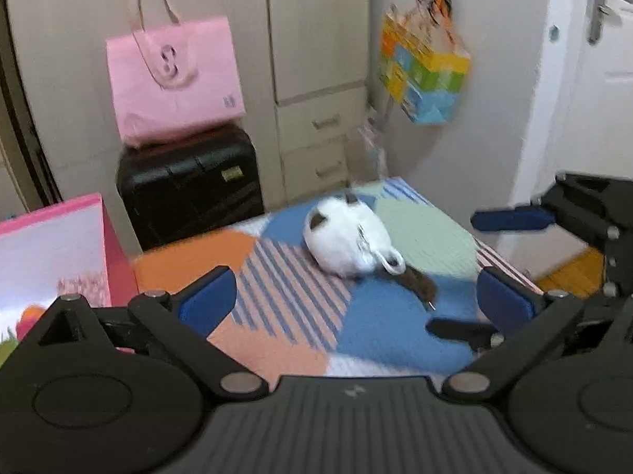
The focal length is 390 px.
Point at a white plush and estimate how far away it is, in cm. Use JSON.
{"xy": [352, 242], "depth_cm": 34.0}
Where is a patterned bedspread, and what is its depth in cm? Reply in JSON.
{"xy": [297, 319], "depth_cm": 33.3}
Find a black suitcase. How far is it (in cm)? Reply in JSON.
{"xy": [187, 188], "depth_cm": 84.5}
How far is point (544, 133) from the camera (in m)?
0.817
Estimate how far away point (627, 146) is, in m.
1.052
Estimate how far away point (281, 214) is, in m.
0.464
